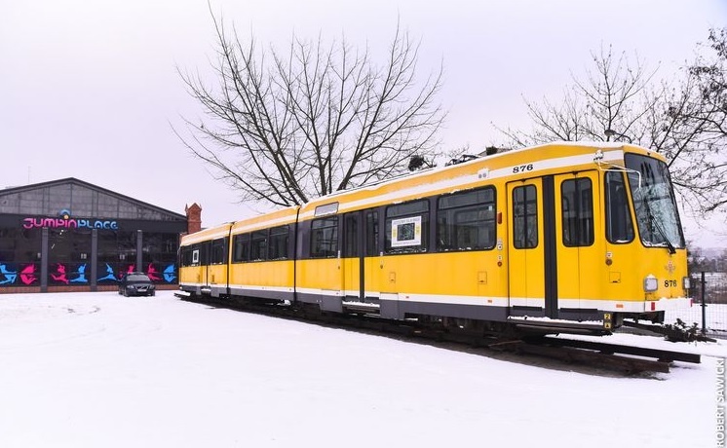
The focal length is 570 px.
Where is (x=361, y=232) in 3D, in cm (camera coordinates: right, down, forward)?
(-6, 19, 1342)

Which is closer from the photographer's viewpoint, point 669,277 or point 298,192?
point 669,277

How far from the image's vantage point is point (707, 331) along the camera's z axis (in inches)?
519

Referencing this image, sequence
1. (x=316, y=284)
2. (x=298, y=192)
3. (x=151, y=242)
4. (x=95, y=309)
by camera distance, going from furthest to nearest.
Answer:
(x=151, y=242), (x=298, y=192), (x=95, y=309), (x=316, y=284)

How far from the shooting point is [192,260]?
2831 cm

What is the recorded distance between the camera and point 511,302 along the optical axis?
364 inches

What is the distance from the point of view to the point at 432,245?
36.2 ft

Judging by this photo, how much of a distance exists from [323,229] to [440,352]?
5986 mm

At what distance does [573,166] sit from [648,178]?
3.98ft

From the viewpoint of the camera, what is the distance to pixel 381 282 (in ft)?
41.2

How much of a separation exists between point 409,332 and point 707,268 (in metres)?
9.85

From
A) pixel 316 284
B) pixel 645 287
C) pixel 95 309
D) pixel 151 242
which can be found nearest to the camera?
pixel 645 287

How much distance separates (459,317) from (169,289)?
3625 cm

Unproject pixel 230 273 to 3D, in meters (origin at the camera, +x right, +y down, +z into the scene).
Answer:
(-5.15, 1.90, 22.23)

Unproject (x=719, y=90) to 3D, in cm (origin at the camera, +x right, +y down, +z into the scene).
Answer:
(1066, -401, 1719)

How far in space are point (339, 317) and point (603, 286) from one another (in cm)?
832

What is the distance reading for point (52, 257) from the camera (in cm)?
3925

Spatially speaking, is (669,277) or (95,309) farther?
(95,309)

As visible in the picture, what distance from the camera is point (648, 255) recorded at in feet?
26.8

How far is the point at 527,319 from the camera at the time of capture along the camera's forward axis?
898 centimetres

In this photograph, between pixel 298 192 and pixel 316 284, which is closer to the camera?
pixel 316 284

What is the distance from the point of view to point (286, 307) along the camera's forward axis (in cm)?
1947

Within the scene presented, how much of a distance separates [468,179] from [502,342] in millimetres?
2908
